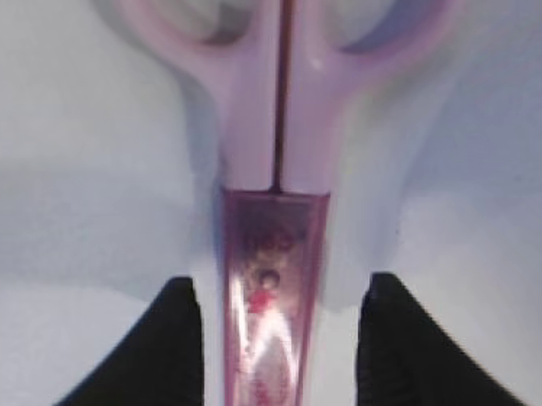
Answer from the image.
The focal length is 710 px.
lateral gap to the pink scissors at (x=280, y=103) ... 0.1 centimeters to the right
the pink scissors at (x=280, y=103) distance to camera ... 11.4 centimeters
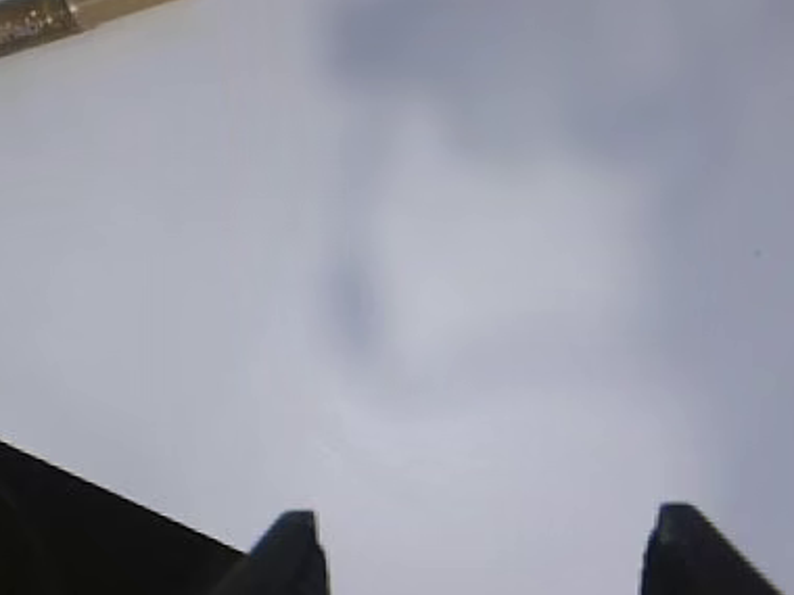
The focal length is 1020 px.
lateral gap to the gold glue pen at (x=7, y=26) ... 12.3 centimeters to the left
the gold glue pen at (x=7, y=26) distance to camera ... 27.9 centimeters
